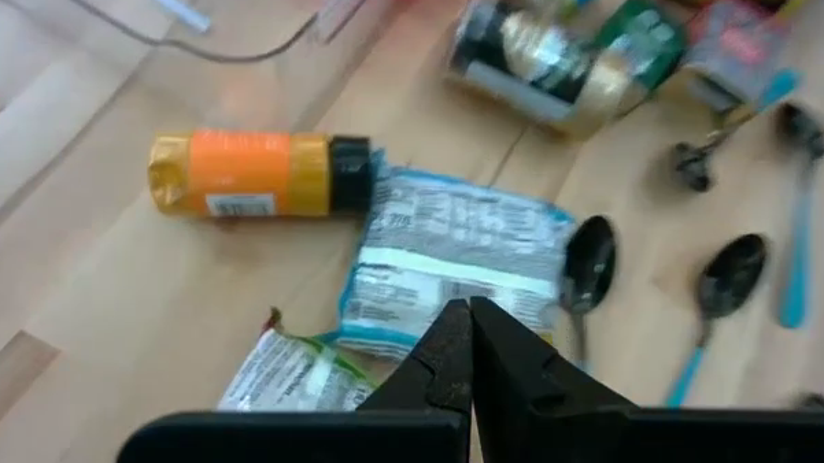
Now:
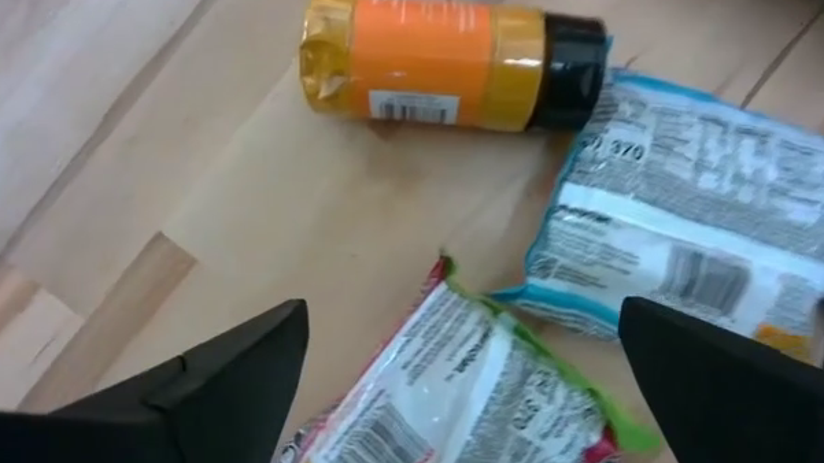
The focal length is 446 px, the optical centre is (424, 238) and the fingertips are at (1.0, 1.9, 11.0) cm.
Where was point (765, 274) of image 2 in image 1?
[504, 291]
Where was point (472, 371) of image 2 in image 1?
[297, 393]
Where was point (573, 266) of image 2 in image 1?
[373, 305]
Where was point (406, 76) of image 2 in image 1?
[231, 183]
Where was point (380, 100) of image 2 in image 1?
[215, 202]
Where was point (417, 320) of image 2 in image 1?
[251, 359]
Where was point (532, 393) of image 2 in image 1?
[350, 405]
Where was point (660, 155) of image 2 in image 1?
[423, 220]
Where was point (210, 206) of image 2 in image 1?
[73, 301]
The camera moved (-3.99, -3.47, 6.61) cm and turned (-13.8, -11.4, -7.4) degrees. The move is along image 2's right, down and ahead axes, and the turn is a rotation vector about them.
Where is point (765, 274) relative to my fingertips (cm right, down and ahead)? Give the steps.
Same point in image 1: (504, 291)
Lens distortion: small
Corrected for the turn = (504, 291) rotated by (13.8, 11.4, 7.4) degrees = (599, 199)
Parallax in x = 599 - 765 = -166 px
Pixels from centre = 599 - 424 = 175 px
Depth = (focal length * move right - pixels from centre * move ahead) / parallax = (446 * (-3.99) - 175 * 6.61) / (-166) = (-1779.54 - 1156.75) / (-166) = -2936.29 / (-166) = 17.7 cm
Right of the camera ~ 13.7 cm
Down from the camera ~ 1.4 cm
From the fingertips = (right, down, depth) - fingertips = (13.7, 1.4, 17.7) - (1.0, 1.9, 11.0) = (12.7, -0.5, 6.7) cm
Would the fingertips close on that exact spot? no
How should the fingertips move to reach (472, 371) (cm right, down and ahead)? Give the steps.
Same point in image 1: (297, 393)
Lens distortion: small
Corrected for the turn = (297, 393) rotated by (13.8, 11.4, 7.4) degrees = (382, 266)
Parallax in y = 266 - 371 = -105 px
Pixels from centre = 266 - 238 = 28 px
Depth = (focal length * move down - pixels from centre * move ahead) / parallax = (446 * (-3.47) - 28 * 6.61) / (-105) = (-1547.62 - 185.08) / (-105) = -1732.7 / (-105) = 16.5 cm
Right of the camera = (x - centre x) * depth / focal length = (472 - 424) * 16.5 / 446 = 1.8 cm
Down from the camera = (y - centre y) * depth / focal length = (371 - 238) * 16.5 / 446 = 4.9 cm
From the fingertips = (right, down, depth) - fingertips = (1.8, 4.9, 16.5) - (1.0, 1.9, 11.0) = (0.8, 3.0, 5.5) cm
Would the fingertips close on that exact spot? no
